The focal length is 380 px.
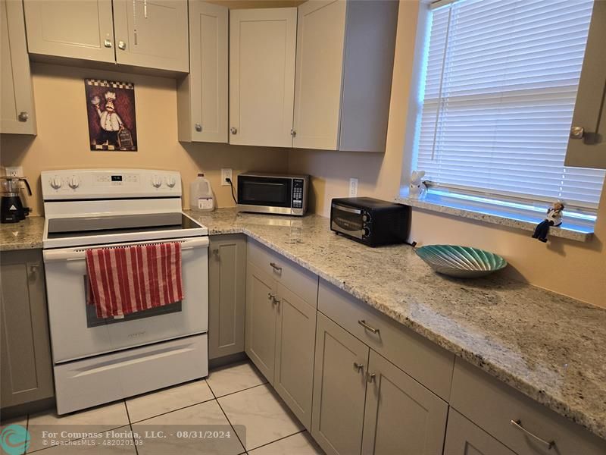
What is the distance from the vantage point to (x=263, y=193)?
2617mm

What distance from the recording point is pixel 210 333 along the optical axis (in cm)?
229

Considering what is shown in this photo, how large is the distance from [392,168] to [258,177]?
0.93 m

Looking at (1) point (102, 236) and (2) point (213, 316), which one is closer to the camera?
(1) point (102, 236)

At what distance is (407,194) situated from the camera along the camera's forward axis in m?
2.10

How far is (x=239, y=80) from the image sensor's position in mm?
2453

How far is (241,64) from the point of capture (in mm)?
2434

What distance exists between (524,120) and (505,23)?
0.43m

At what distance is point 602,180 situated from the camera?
1.34 m

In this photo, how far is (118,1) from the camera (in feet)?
6.73

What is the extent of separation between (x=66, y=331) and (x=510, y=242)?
2084mm

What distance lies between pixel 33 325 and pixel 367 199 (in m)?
1.83

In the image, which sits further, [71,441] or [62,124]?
[62,124]

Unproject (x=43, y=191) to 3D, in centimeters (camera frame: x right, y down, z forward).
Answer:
(-147, -20, 215)

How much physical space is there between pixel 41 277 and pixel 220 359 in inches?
44.3

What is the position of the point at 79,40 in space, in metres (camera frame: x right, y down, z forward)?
(-1.18, -0.99, 2.01)

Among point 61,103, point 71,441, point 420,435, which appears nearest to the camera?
point 420,435

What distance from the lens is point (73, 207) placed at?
7.32 feet

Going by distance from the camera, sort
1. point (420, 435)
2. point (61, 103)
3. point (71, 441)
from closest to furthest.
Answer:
point (420, 435), point (71, 441), point (61, 103)

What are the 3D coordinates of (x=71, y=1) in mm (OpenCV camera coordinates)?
(-1188, -1157, 1952)

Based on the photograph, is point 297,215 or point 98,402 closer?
point 98,402

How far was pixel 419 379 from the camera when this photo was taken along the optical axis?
1172 mm

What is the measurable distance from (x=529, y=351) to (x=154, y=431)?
1749 mm
